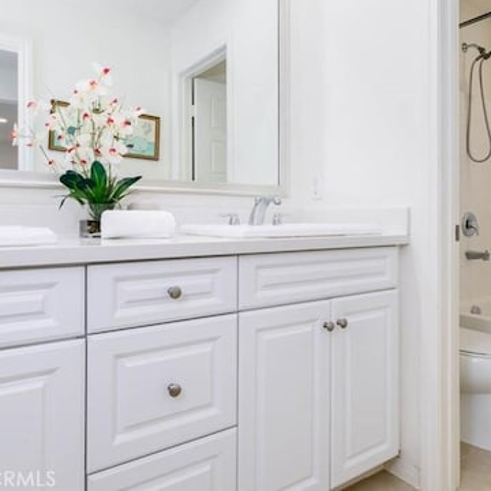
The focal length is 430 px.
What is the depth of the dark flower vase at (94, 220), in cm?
133.3
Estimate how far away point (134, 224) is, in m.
1.14
